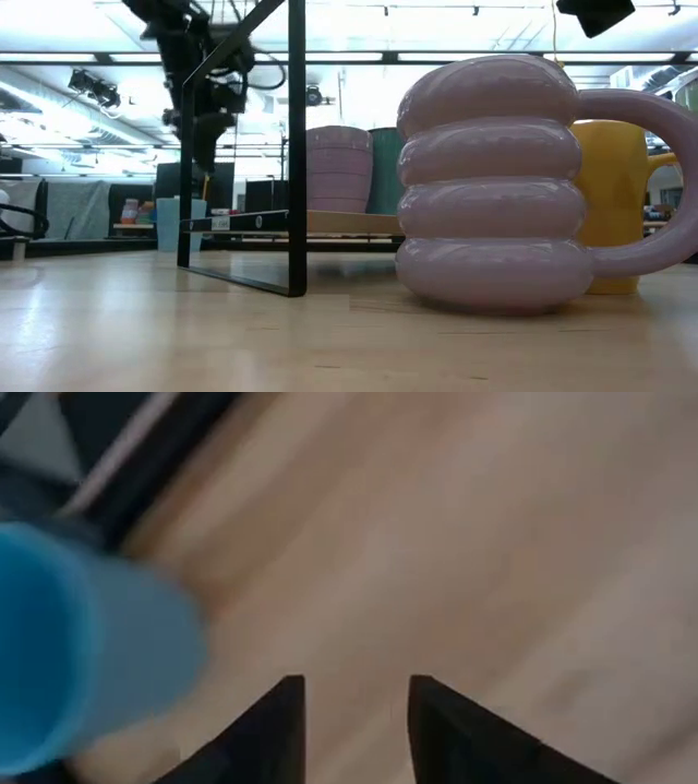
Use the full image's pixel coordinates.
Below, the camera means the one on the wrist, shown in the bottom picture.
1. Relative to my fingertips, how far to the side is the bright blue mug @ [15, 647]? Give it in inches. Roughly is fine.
5 to the left
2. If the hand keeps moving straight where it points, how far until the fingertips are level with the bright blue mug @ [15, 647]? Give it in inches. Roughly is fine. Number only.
4
